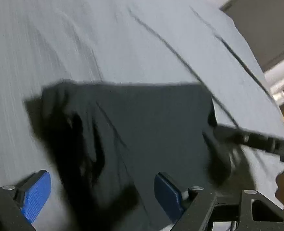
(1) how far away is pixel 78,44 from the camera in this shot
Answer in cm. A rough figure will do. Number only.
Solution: 17
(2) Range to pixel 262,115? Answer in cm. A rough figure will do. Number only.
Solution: 42
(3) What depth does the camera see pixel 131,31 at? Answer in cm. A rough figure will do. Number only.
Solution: 23
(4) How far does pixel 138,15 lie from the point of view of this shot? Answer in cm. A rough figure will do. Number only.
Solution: 25
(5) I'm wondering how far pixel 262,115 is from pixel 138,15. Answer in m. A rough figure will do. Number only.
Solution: 0.31
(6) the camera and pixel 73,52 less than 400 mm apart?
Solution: yes
